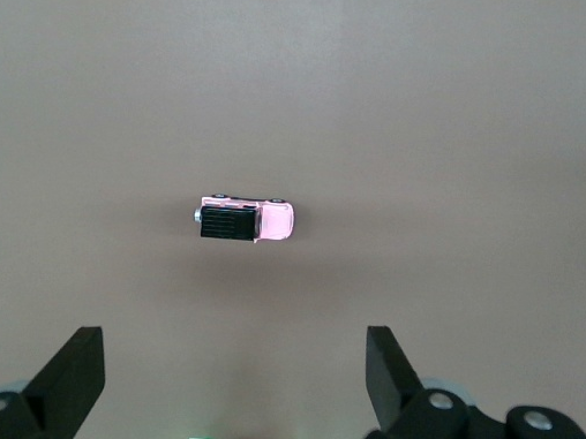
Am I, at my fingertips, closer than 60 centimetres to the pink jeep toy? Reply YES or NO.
YES
